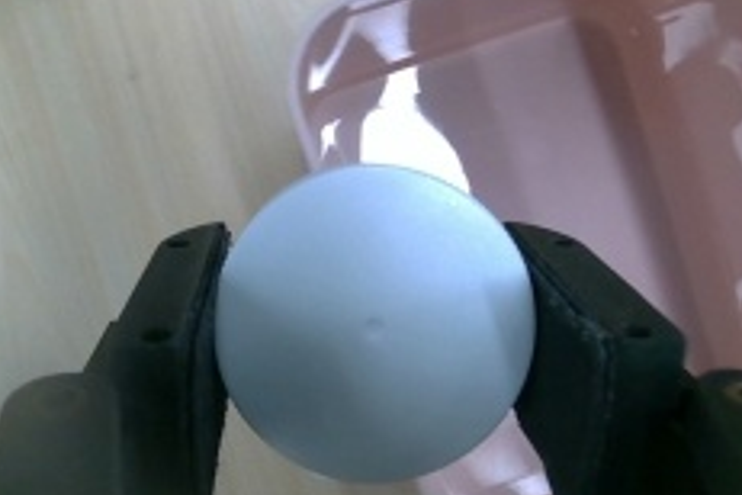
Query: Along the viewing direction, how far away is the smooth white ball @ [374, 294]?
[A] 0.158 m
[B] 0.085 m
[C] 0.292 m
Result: [B]
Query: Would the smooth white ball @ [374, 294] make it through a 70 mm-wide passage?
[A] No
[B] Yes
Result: [B]
